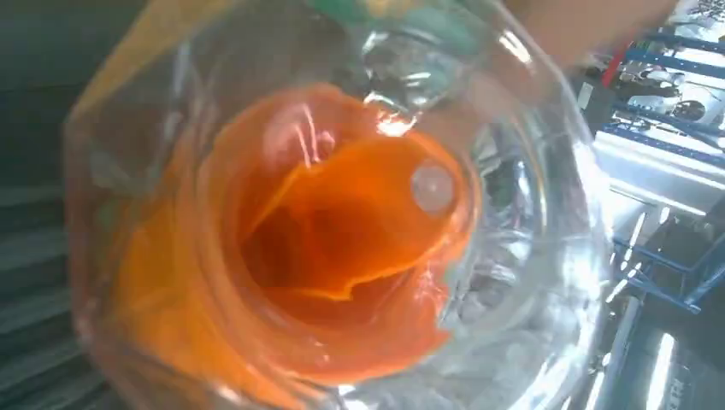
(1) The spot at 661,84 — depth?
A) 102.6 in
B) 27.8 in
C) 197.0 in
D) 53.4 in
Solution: A
